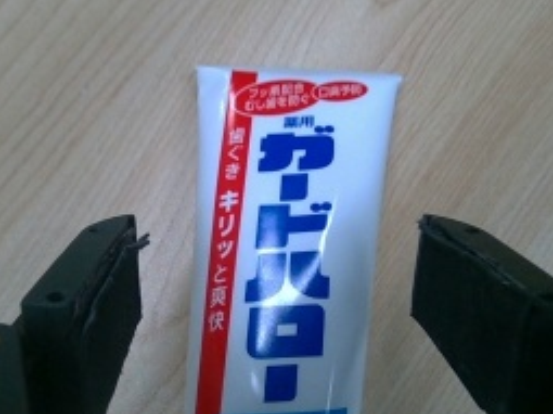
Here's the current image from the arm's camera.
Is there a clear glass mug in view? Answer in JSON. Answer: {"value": false}
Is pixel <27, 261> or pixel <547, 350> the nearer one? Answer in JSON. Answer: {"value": "pixel <547, 350>"}
